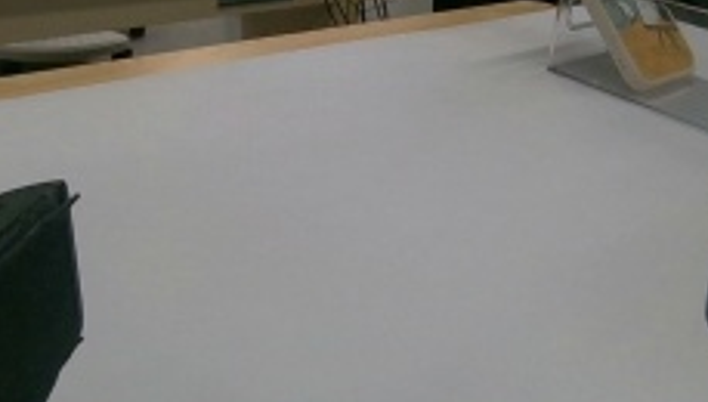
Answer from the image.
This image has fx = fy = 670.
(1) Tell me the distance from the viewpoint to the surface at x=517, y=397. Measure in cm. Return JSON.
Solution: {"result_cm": 22.8}
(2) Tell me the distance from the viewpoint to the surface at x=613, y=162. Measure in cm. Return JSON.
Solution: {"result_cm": 38.5}
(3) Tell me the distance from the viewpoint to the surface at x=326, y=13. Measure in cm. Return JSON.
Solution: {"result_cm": 178.0}
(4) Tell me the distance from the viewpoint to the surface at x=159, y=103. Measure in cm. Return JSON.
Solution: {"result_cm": 41.3}
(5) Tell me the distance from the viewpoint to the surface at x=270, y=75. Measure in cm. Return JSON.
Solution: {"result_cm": 46.7}
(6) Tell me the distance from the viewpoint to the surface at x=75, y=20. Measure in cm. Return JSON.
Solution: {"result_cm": 141.8}
